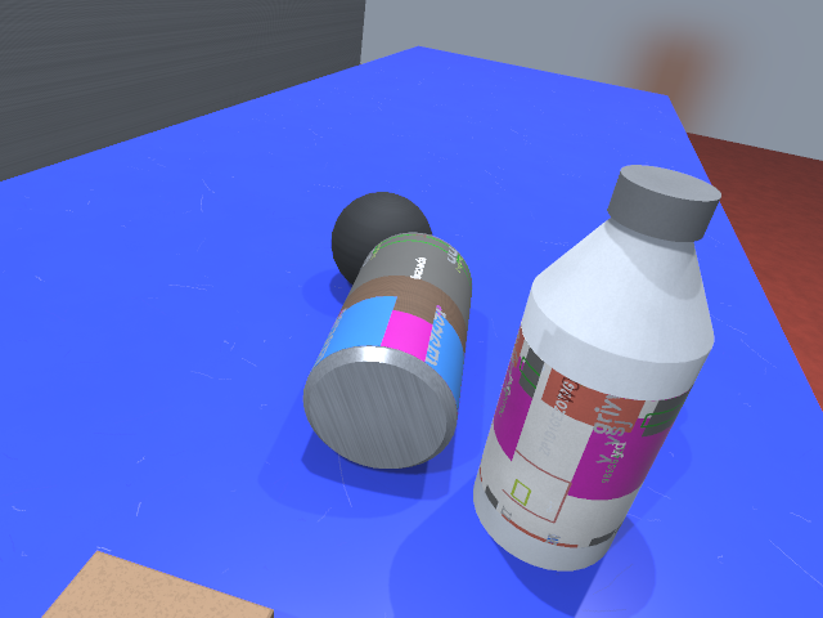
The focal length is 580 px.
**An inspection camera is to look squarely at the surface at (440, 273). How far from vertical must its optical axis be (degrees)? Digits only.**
24

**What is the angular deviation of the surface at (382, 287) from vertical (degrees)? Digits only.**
69

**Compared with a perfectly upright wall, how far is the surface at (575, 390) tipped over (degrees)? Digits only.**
0

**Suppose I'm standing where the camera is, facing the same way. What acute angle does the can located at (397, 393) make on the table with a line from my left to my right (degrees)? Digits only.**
82

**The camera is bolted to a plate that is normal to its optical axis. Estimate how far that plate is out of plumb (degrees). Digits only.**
32

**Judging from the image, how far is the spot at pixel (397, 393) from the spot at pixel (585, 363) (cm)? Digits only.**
8

